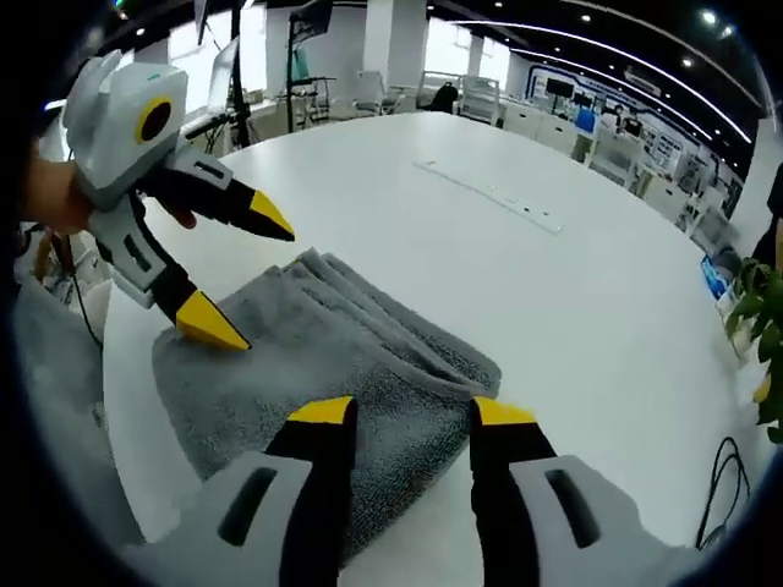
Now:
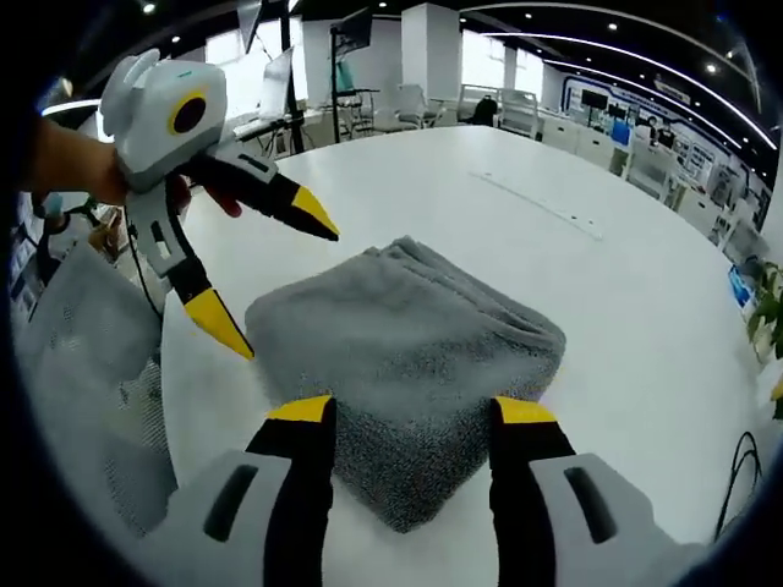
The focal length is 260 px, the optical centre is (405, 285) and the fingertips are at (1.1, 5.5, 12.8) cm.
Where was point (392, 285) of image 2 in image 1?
[287, 314]
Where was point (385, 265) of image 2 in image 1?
[284, 288]
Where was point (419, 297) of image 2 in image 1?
[318, 331]
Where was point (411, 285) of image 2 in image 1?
[308, 314]
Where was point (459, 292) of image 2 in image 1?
[362, 323]
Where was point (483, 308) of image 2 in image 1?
[392, 343]
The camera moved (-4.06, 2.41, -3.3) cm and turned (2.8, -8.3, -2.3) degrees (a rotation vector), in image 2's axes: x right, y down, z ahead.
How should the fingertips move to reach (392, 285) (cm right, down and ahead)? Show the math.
Match in image 1: (287, 314)
Lens distortion: too large to triangulate
Depth by eye ~ 20.0 cm
Right of the camera = (x - centre x) * depth / focal length = (392 - 405) * 20.0 / 260 = -1.0 cm
Down from the camera = (y - centre y) * depth / focal length = (285 - 285) * 20.0 / 260 = 0.0 cm
From the fingertips = (right, down, depth) - fingertips = (-1.0, 0.0, 20.0) - (1.1, 5.5, 12.8) = (-2.1, -5.5, 7.2) cm
Between the fingers? no
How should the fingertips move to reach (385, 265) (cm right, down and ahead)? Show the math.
Match in image 1: (284, 288)
Lens distortion: too large to triangulate
Depth by eye ~ 21.6 cm
Right of the camera = (x - centre x) * depth / focal length = (385 - 405) * 21.6 / 260 = -1.7 cm
Down from the camera = (y - centre y) * depth / focal length = (265 - 285) * 21.6 / 260 = -1.7 cm
From the fingertips = (right, down, depth) - fingertips = (-1.7, -1.7, 21.6) - (1.1, 5.5, 12.8) = (-2.8, -7.2, 8.8) cm
Between the fingers? no
